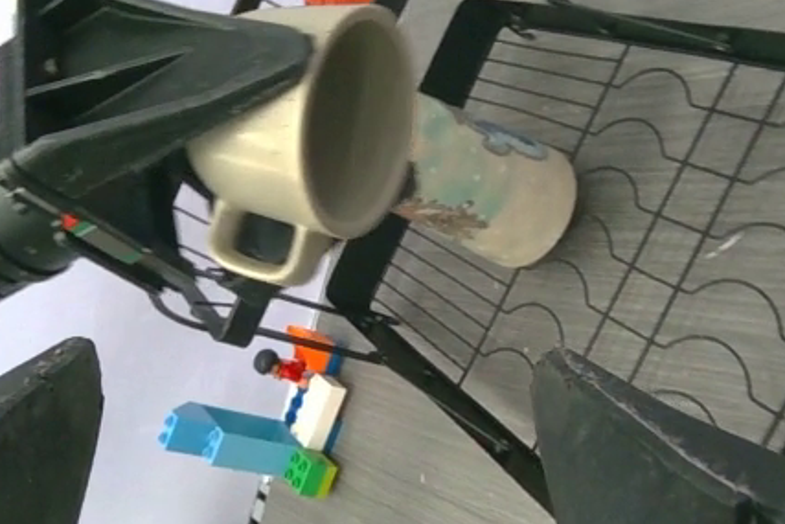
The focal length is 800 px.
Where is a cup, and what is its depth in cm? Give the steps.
Pixel: (298, 166)
Endpoints: (301, 8), (301, 284)
Size in the image = 284 - 8 = 276 px
Real size ≈ 7.9 cm
Depth = focal length · real size / size in the image = 800 · 7.9 / 276 = 22.9 cm
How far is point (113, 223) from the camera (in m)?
0.239
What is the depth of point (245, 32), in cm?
21.2
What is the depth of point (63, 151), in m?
0.208
